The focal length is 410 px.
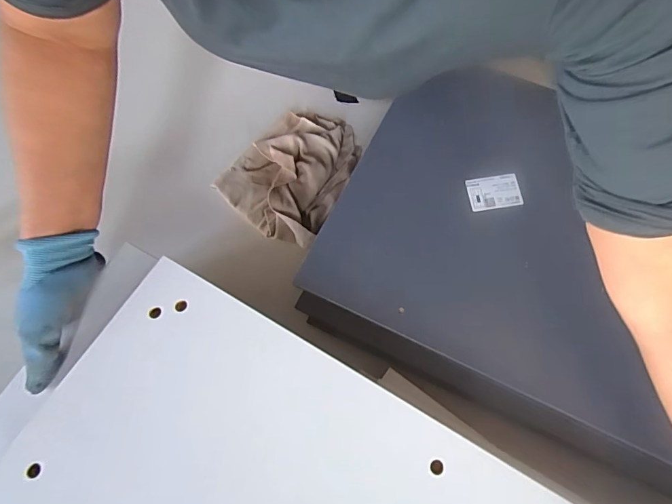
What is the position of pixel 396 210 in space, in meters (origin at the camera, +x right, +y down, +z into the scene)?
(0.069, -0.046, 0.454)

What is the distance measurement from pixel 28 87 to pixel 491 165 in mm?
455

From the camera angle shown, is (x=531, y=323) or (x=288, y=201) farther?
(x=288, y=201)

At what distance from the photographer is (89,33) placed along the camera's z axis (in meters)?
0.392

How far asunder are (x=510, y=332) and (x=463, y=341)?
50 millimetres

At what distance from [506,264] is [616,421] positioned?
0.176 meters

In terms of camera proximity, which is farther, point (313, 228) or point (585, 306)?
point (313, 228)

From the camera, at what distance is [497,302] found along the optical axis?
42.3 centimetres

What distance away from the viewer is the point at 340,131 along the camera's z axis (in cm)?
58.1

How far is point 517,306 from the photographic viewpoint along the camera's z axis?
1.364ft

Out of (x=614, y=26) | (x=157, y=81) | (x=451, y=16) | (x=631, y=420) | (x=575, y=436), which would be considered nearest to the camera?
(x=614, y=26)

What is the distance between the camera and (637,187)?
20.1cm

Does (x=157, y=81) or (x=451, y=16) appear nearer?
(x=451, y=16)

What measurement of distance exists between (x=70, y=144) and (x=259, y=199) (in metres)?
0.209

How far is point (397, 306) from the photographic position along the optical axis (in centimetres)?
43.2

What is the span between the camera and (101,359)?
419mm

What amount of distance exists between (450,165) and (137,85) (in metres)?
0.470

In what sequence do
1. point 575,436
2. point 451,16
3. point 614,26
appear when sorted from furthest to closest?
1. point 575,436
2. point 451,16
3. point 614,26

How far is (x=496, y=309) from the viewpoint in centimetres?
42.0

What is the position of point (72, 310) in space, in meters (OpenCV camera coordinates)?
(-0.252, 0.056, 0.436)

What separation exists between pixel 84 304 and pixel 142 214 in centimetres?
16.9

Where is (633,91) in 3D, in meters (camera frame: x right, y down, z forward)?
(0.139, -0.075, 0.175)

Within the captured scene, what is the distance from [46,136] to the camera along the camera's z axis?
1.342ft
